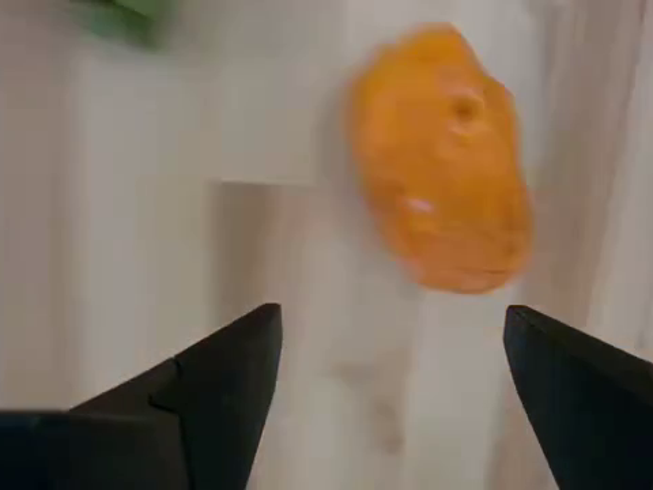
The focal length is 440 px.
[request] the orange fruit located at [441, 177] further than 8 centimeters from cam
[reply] yes
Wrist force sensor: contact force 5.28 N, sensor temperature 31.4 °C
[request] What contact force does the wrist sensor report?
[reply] The wrist sensor reports a contact force of 5.28 N.
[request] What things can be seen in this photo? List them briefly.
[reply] Lumpy orange object, green item, black gripper fingers, wooden surface
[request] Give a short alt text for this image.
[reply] Gripper above orange object on wood
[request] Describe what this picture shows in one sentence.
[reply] A lumpy, shiny orange object lies on a pale wooden surface beyond two black gripper fingers, with part of something green at the top left.
